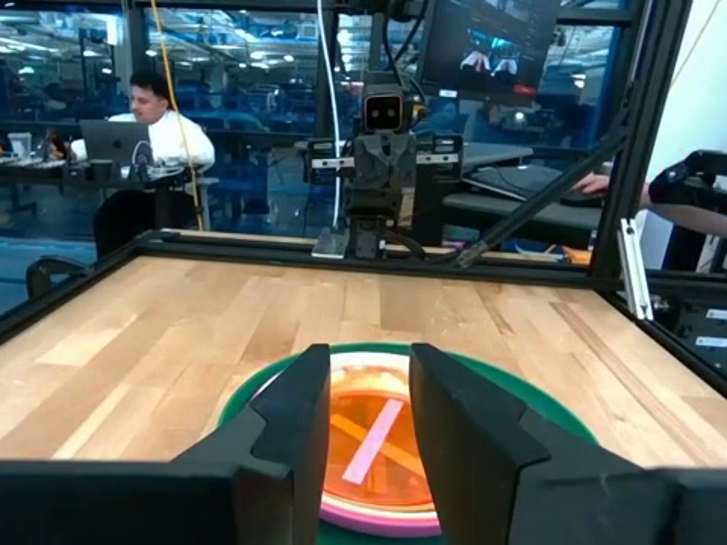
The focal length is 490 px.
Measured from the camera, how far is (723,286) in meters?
0.77

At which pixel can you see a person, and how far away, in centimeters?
(167, 135), 230.3 centimeters

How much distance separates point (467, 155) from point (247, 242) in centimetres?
64.1

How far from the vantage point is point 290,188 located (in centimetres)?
349.4

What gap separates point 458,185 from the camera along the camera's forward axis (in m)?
1.13

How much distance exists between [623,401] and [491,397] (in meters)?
0.46

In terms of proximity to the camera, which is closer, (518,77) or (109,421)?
(109,421)

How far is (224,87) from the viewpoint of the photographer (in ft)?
10.89

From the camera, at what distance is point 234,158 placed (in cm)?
341.2

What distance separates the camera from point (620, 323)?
2.162 ft

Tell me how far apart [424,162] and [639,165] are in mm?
339

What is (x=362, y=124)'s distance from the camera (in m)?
0.58

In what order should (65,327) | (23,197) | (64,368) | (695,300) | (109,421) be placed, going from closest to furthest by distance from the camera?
(109,421) → (64,368) → (65,327) → (695,300) → (23,197)

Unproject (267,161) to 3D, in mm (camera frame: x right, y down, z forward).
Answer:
(-685, -787, 3435)

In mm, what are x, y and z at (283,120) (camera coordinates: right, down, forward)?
(-559, -1061, 3396)

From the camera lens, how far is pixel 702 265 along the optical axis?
60.76 inches

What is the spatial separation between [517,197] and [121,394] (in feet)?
2.92

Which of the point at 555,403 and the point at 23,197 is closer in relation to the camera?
the point at 555,403
